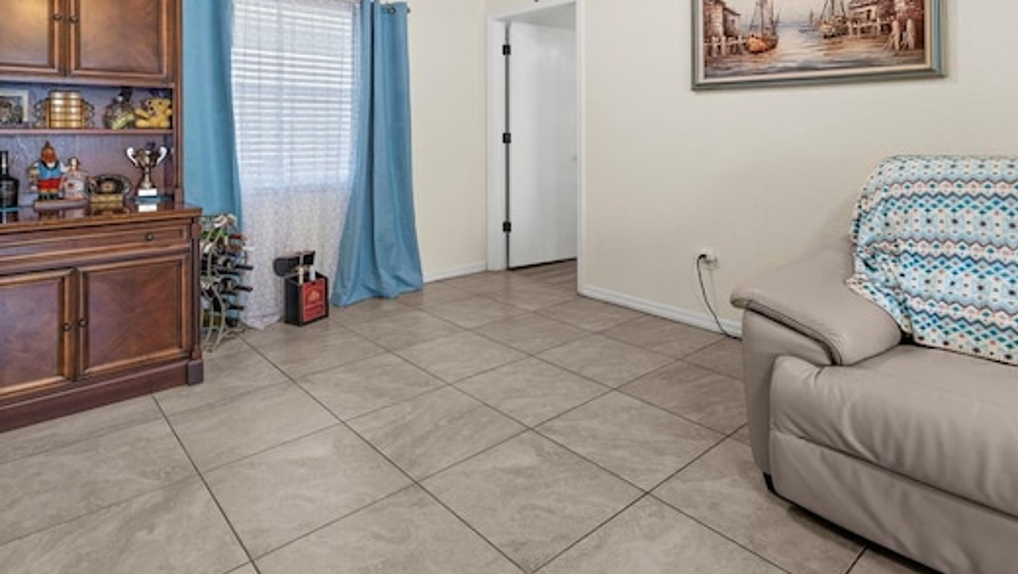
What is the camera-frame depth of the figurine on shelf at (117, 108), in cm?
303.3
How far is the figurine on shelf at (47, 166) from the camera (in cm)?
285.7
